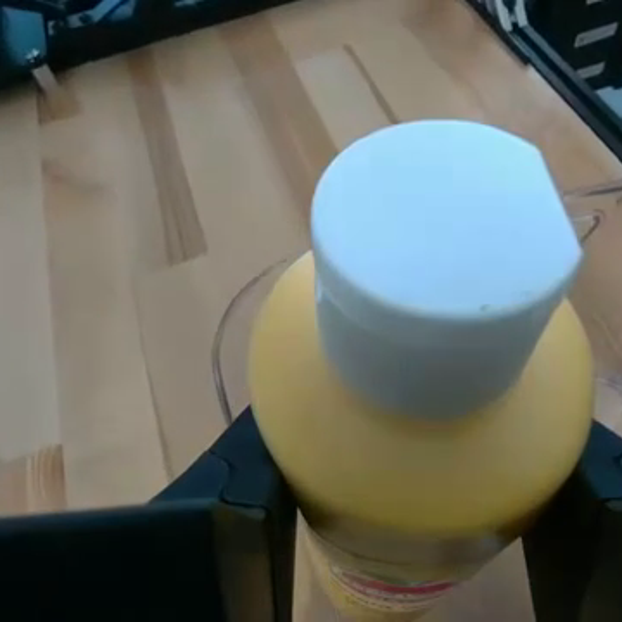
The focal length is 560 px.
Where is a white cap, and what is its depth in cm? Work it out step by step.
Pixel: (448, 247)
Endpoints: (317, 277), (579, 260)
Span in the image = sqrt((579 - 317)^2 + (277 - 260)^2) = 263 px
Actual span: about 2.6 cm
Depth = focal length * actual span / span in the image = 560 * 2.6 / 263 = 5.5 cm
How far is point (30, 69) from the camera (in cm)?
38.9
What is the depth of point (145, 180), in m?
0.343
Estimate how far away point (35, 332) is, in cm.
29.0
